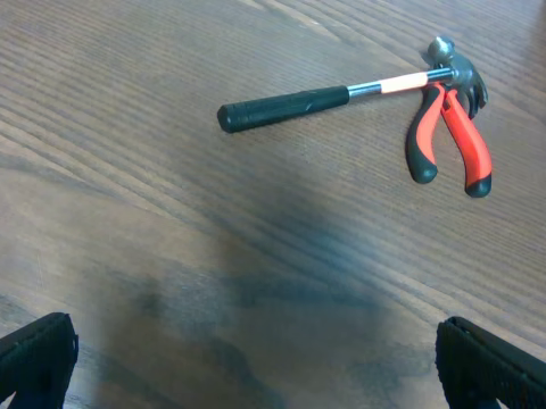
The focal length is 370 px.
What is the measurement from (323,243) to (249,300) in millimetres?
51

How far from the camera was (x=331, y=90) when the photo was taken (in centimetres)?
22.9

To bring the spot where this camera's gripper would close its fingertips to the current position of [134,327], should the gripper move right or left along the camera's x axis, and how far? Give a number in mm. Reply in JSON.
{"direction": "left", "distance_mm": 57}

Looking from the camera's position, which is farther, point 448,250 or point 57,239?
point 448,250

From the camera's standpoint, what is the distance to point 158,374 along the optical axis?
0.156 meters

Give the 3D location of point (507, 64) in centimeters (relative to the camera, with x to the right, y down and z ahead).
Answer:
(18.9, -11.3, 30.3)

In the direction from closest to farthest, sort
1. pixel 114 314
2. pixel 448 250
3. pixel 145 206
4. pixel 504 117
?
pixel 114 314, pixel 145 206, pixel 448 250, pixel 504 117

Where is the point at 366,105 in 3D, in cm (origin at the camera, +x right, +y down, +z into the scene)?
(6.3, -6.7, 25.0)

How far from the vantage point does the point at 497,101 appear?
11.00 inches

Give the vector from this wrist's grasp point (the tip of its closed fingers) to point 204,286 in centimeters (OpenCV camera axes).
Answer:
(-2.8, 0.6, 8.1)

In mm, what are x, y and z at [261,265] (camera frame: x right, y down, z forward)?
(-6, 31, 186)

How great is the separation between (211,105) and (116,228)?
94 millimetres

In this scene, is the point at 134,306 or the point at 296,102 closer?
the point at 134,306

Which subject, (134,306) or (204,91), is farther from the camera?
(204,91)

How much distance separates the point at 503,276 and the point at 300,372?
0.130 metres

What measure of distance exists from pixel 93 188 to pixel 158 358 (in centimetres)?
9.1

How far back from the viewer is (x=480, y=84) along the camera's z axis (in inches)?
10.22

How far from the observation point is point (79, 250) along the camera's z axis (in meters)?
0.171

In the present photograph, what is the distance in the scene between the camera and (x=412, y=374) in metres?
0.177

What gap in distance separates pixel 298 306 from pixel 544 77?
0.933 feet

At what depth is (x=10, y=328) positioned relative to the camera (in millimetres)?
151

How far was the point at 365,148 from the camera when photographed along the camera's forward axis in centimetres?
23.4

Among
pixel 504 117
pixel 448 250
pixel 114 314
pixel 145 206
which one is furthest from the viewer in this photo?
pixel 504 117

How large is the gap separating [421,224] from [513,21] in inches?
9.67

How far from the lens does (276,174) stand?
8.35 inches

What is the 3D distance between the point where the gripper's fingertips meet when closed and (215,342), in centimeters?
7.9

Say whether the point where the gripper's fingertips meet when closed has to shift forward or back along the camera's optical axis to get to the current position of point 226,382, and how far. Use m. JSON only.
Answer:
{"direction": "forward", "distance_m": 0.065}
